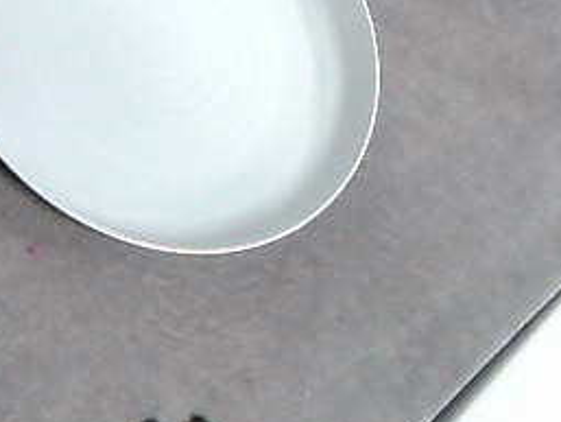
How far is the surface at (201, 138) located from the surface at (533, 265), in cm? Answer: 16.7
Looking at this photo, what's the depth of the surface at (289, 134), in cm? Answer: 41.2
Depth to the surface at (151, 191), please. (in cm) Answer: 37.4
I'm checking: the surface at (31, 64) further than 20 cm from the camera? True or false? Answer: true
